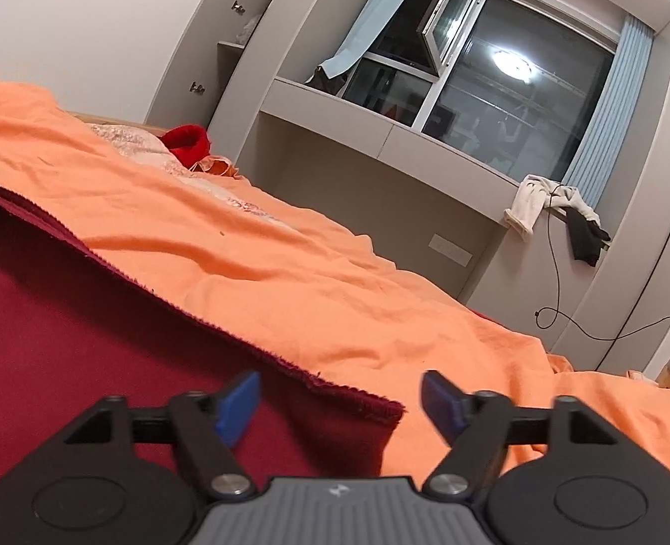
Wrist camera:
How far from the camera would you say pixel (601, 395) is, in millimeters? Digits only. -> 365
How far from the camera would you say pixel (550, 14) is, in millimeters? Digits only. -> 1778
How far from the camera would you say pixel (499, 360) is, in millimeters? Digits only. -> 419
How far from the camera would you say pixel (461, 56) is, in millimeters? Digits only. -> 2201
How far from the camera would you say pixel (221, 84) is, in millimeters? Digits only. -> 2148
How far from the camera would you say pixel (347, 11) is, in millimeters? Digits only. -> 1907
